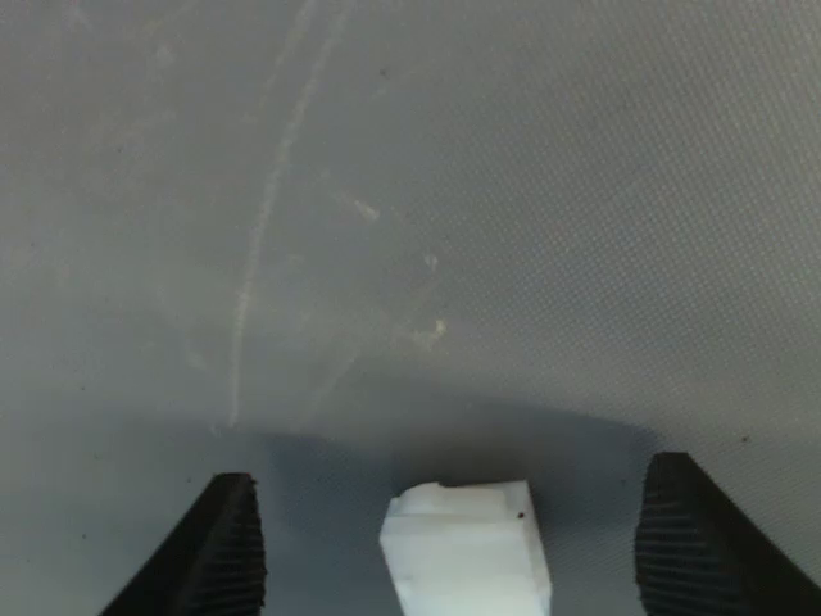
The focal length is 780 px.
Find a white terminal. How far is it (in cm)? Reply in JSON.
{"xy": [466, 548], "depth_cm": 12.4}
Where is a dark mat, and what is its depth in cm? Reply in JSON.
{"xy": [513, 194], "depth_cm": 10.8}
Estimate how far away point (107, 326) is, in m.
0.13
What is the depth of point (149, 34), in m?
0.11
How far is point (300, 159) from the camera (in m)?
0.11
